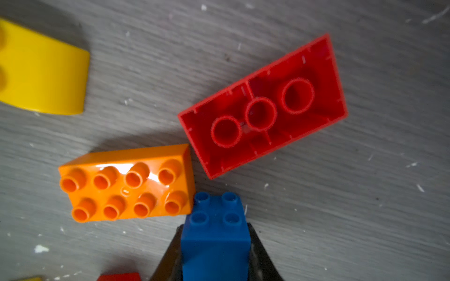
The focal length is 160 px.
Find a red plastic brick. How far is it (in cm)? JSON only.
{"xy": [310, 100], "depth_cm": 6.3}
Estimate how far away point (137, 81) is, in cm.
8.2
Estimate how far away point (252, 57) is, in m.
0.08
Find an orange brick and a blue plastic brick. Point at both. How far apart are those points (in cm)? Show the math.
Orange brick: at (130, 183), depth ≈ 7.7 cm
Blue plastic brick: at (216, 241), depth ≈ 7.0 cm
Difference across the image ≈ 4.8 cm
Depth difference = 7.7 - 7.0 = 0.7 cm
Distance = sqrt(difference across the image^2 + depth difference^2) = sqrt(4.8^2 + 0.7^2) = 4.9 cm
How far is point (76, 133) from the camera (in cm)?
9.1
